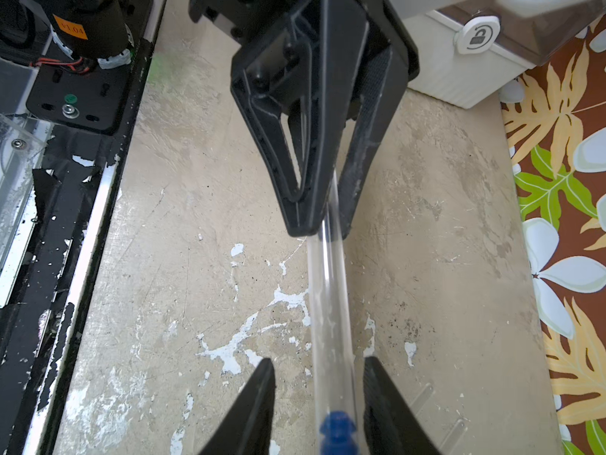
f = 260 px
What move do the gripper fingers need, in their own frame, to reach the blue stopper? 5mm to the right, 2mm down, 17mm back
